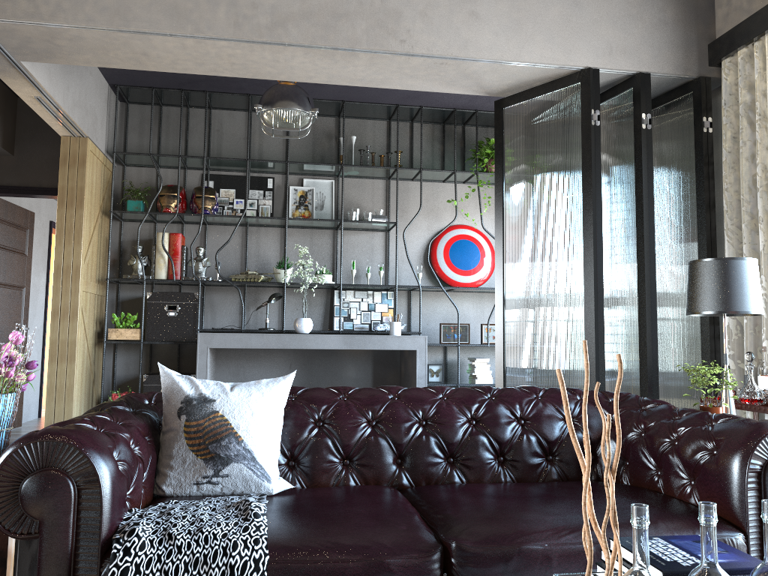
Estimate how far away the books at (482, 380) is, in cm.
695.0
